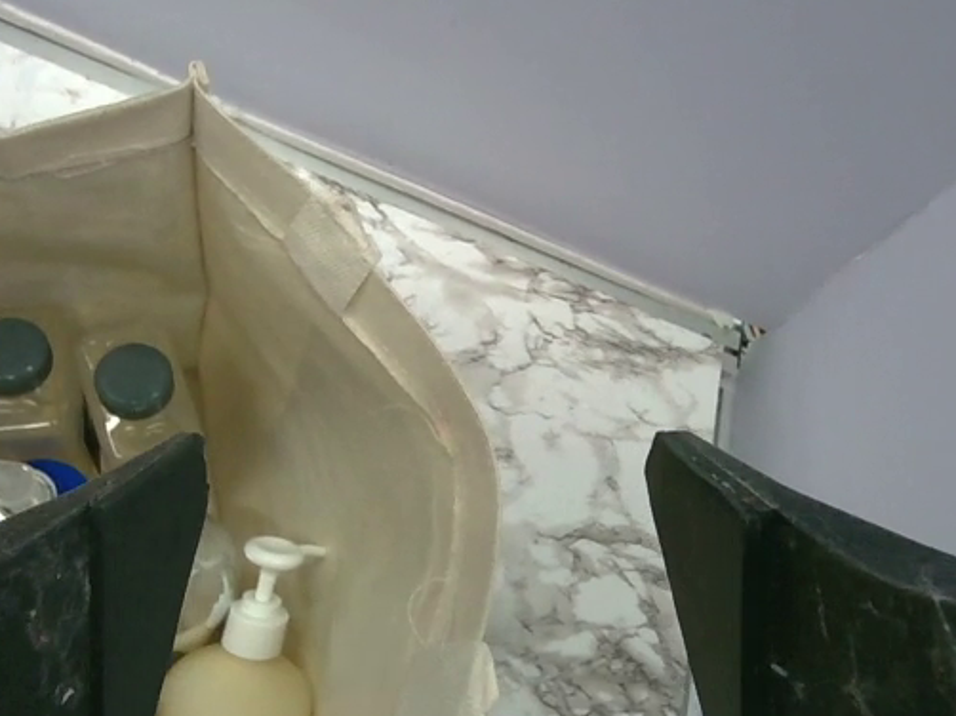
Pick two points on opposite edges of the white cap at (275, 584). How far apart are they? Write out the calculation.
Physical size ≈ 6.1 cm
Edge pixels: (256, 659), (287, 539)
Apparent size = √((287 − 256)² + (659 − 539)²) = 124 px
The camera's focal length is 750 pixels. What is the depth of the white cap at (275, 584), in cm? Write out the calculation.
Depth = focal length × physical size ÷ apparent size = 750 × 6.1 ÷ 124 = 36.9 cm
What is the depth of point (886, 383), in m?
0.542
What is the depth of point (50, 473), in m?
0.347
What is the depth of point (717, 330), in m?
0.727
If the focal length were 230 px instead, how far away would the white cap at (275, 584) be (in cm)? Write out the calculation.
Depth = focal length × physical size ÷ apparent size = 230 × 6.1 ÷ 124 = 11.3 cm
